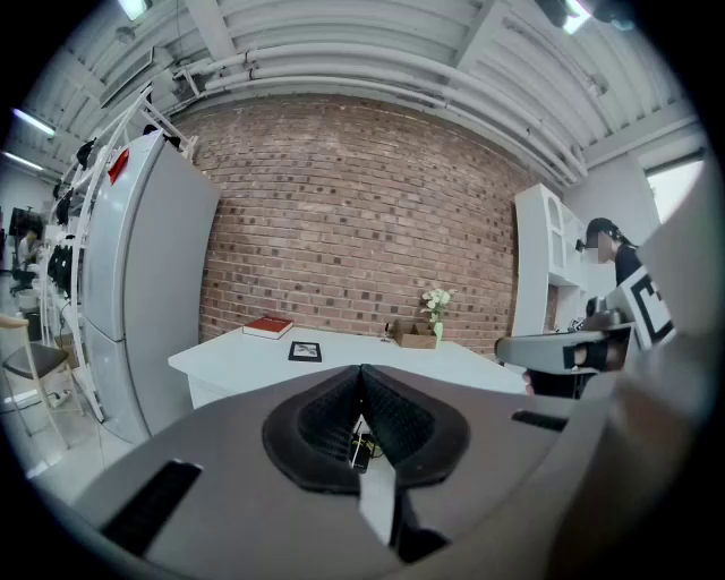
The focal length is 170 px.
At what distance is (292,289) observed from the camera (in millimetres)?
904

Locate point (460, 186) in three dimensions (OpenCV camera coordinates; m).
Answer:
(0.711, -0.712, 1.010)

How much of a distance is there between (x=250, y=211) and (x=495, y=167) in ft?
6.276

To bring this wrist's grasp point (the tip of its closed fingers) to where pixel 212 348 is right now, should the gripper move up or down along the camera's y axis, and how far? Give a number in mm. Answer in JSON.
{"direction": "down", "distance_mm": 151}

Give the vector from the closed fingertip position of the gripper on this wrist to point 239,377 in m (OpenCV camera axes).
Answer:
(-0.311, 0.177, 0.236)

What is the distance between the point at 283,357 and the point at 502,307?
1.425 m

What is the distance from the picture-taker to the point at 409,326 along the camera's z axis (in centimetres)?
91.7

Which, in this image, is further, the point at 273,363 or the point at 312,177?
the point at 312,177

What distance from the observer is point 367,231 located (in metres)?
0.944

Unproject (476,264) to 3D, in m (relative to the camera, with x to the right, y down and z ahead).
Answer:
(0.787, -0.148, 1.025)

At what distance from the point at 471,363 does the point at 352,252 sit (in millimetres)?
813

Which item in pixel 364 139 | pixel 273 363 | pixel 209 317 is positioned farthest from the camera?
pixel 364 139

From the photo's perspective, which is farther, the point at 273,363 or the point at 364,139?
the point at 364,139

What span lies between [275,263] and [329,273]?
306mm

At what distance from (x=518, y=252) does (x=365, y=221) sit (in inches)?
49.48

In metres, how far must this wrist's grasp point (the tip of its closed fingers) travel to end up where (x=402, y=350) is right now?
0.731

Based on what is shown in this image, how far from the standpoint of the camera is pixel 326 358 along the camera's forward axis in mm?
578

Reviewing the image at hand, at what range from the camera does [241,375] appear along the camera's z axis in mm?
360

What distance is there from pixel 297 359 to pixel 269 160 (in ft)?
3.827

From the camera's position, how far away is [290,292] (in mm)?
902

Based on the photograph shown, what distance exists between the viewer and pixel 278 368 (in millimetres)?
440

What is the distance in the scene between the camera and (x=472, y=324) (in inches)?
40.40

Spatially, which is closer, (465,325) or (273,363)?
(273,363)

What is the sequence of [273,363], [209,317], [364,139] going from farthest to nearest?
[364,139], [209,317], [273,363]

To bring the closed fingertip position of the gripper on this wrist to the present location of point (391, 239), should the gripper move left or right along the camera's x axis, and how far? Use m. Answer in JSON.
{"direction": "right", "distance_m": 0.171}

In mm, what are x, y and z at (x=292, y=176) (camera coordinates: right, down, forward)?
(-407, -667, 889)

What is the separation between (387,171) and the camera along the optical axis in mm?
952
